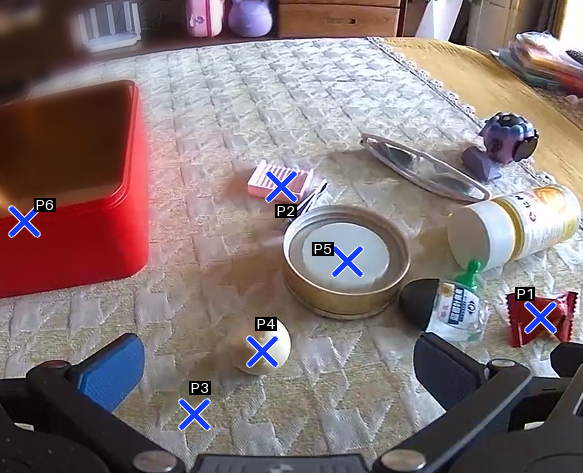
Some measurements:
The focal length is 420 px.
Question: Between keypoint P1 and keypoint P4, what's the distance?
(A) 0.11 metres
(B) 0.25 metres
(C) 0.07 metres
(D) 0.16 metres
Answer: D

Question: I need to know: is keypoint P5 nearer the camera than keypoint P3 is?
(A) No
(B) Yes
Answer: A

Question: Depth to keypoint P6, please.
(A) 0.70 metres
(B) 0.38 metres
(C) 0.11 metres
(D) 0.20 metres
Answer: D

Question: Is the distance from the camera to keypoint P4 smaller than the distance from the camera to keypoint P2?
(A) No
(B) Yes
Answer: B

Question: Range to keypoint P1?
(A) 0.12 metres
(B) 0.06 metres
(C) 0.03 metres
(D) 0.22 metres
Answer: D

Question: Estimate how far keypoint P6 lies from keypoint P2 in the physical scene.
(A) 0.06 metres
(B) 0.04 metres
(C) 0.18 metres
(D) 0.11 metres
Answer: C

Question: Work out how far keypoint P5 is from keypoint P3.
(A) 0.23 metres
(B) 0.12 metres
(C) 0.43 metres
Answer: B

